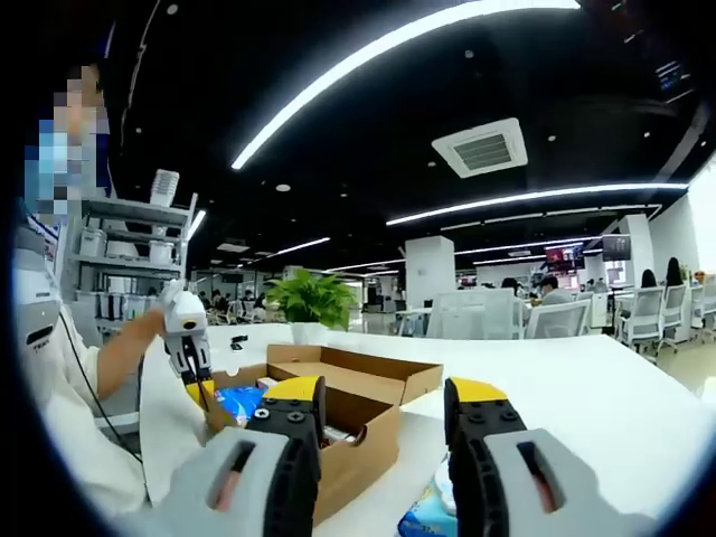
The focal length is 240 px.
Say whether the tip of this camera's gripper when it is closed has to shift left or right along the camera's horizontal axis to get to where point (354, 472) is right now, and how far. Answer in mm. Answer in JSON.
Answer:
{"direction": "left", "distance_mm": 34}

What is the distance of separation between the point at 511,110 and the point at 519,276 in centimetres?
403.1

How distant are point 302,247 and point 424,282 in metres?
2.985

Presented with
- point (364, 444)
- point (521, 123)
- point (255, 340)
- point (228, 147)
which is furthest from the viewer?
point (228, 147)

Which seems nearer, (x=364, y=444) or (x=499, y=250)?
(x=364, y=444)

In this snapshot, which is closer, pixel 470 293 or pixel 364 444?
pixel 364 444

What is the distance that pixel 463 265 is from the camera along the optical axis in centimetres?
530.5

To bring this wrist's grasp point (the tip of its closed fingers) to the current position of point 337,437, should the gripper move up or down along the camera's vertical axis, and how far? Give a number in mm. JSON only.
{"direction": "down", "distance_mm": 159}

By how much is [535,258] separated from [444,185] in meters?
3.292

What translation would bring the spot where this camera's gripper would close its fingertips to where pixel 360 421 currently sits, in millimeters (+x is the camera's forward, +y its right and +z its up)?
(138, -33, -138)

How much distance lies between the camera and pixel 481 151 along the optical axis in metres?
2.154

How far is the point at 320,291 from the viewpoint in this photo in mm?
867

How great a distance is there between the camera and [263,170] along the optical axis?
8.989 ft

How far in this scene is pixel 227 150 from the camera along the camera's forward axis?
85.24 inches

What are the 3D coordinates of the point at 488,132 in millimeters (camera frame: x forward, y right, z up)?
(1834, 1099, 1399)

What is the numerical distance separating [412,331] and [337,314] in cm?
363.5

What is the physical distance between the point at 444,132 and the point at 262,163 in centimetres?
227.1

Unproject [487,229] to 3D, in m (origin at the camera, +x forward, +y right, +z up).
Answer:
(4.827, 2.471, 0.990)

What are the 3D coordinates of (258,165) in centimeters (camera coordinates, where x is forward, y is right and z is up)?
(260.3, -157.0, 144.9)

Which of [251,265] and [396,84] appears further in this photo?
[251,265]

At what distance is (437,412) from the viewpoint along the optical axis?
1.226 ft

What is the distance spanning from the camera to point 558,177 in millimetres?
2449

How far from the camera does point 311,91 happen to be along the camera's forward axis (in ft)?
4.932

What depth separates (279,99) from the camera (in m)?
1.589

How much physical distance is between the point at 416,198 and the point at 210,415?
376.6cm

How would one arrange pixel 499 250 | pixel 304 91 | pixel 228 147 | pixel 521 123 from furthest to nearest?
pixel 499 250
pixel 228 147
pixel 521 123
pixel 304 91

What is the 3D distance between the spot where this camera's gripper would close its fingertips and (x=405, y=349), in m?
0.882
